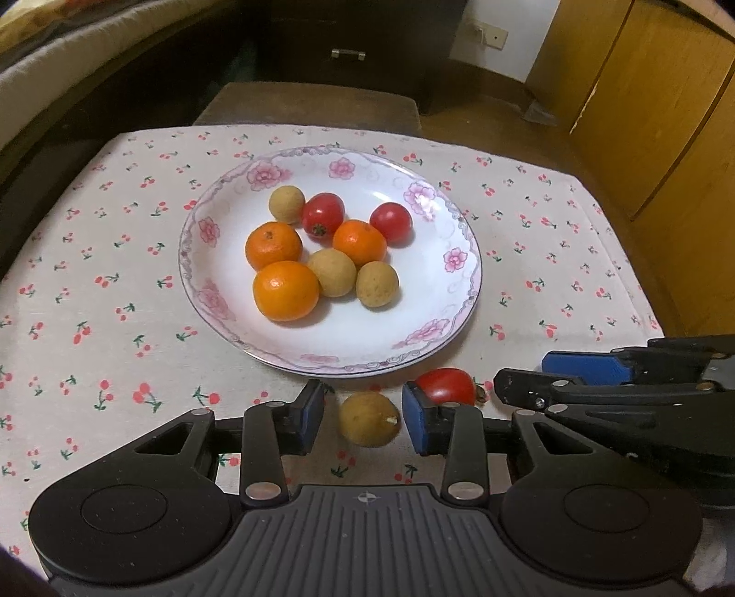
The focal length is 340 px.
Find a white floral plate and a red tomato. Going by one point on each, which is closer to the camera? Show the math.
White floral plate: at (345, 339), depth ≈ 19.5 cm
Red tomato: at (391, 218), depth ≈ 22.4 cm
Comparison: 19.5 < 22.4
Closer to the camera: white floral plate
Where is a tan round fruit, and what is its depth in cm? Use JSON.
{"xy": [368, 417], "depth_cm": 15.7}
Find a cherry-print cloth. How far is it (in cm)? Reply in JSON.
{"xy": [105, 349], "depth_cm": 16.5}
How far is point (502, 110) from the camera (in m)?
1.119
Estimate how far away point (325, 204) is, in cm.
21.7
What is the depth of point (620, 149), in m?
0.666
